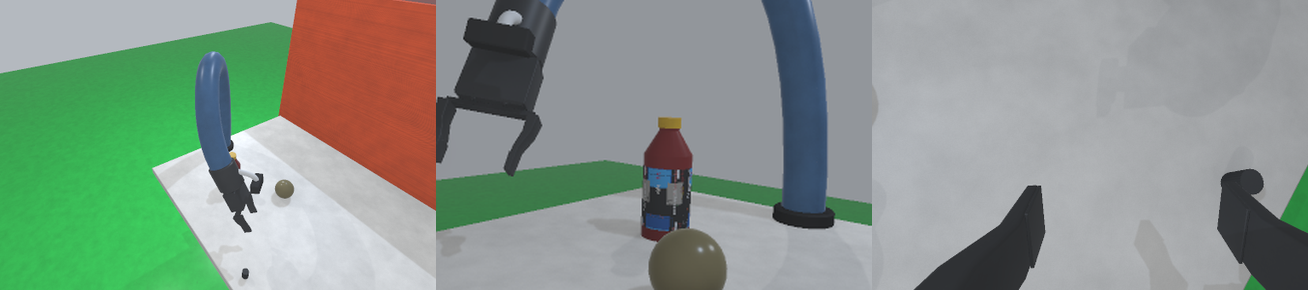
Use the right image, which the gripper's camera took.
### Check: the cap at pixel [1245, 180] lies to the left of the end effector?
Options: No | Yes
No

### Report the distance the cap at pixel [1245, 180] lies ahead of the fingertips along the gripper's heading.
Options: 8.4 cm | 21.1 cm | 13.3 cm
8.4 cm

